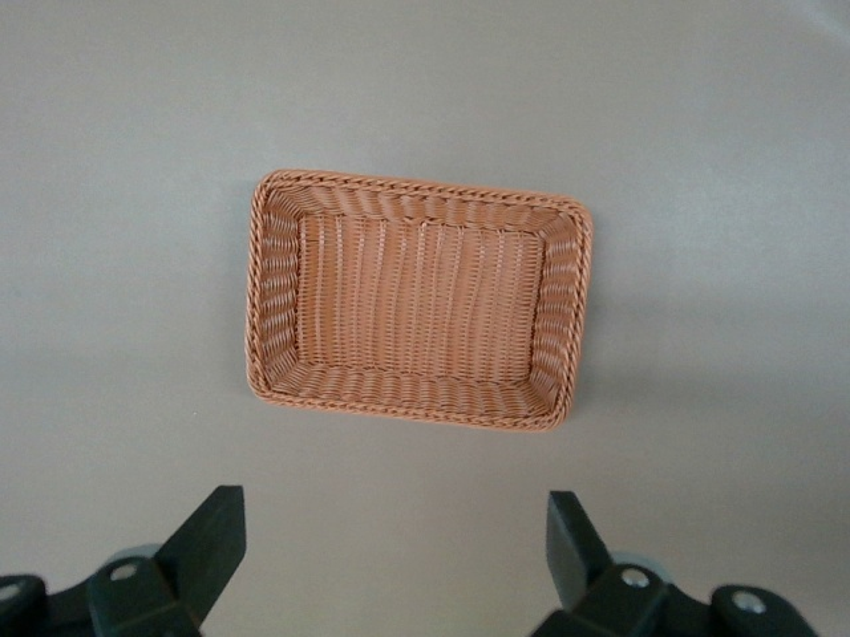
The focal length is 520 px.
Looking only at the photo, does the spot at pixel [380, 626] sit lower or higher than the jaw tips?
lower
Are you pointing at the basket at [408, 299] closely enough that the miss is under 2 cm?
nope
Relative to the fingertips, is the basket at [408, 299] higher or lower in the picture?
higher
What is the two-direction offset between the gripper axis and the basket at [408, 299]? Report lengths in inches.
left by 0.6 in, up by 2.1 in
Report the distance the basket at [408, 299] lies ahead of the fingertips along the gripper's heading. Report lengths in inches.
16.9 in
